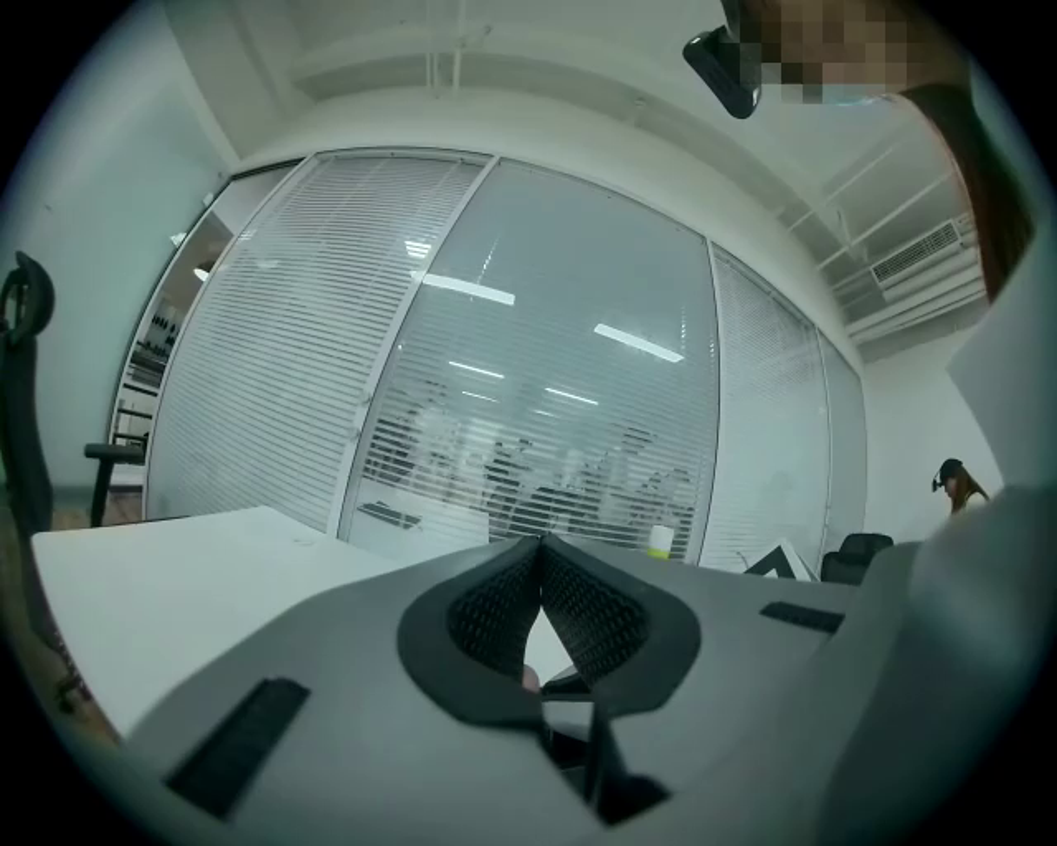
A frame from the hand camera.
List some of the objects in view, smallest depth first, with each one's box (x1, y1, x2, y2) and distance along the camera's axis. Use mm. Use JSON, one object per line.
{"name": "yellow and white cup", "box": [647, 525, 675, 560], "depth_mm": 540}
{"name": "white window blind", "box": [342, 162, 718, 560], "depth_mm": 694}

